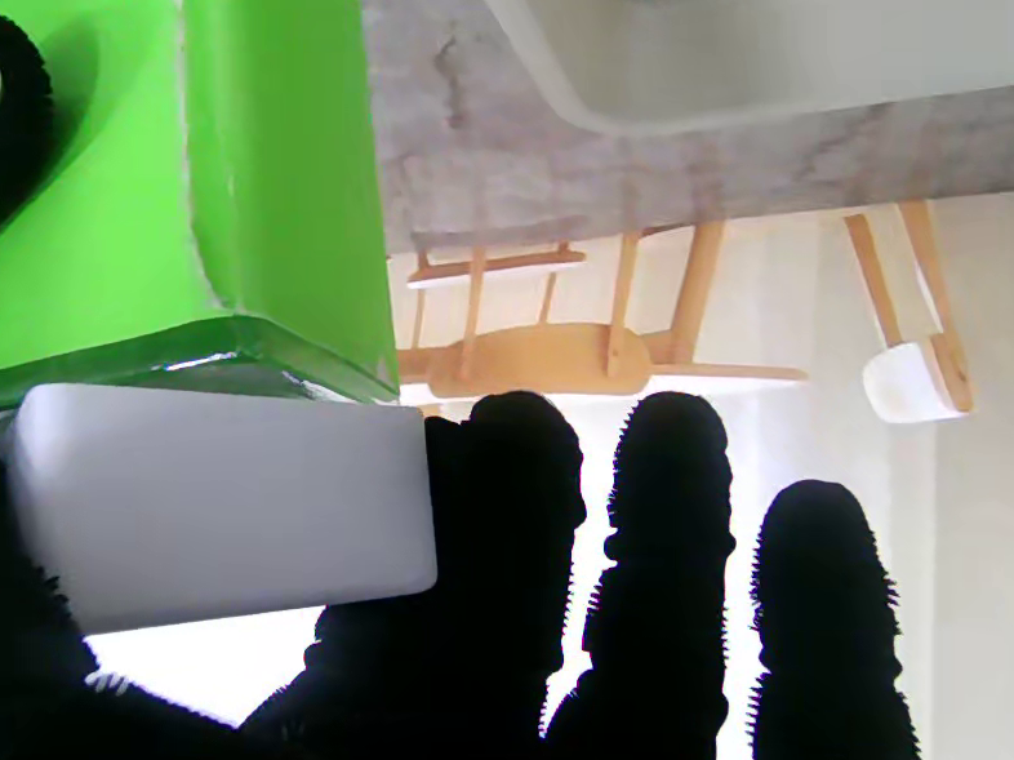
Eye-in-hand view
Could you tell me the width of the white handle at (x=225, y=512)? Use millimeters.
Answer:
~26 mm
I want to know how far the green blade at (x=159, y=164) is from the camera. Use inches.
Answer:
~3.8 in
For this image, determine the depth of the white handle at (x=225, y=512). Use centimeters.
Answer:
~8.2 cm
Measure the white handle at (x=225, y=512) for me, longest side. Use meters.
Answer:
~0.049 m
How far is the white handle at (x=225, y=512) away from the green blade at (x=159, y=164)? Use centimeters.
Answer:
~5.0 cm
